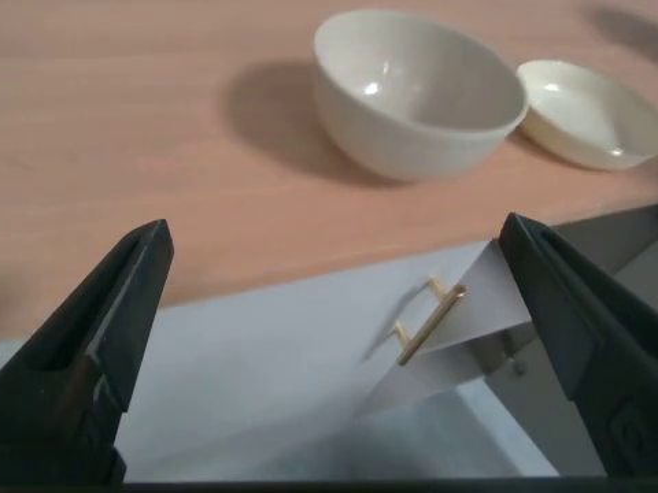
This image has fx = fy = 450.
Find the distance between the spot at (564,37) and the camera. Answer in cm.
64.5 cm
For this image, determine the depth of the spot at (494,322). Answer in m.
0.723 m
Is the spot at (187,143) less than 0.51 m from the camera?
Yes
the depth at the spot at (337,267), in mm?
245 mm
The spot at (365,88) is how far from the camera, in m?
0.352 m
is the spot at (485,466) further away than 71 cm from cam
Yes
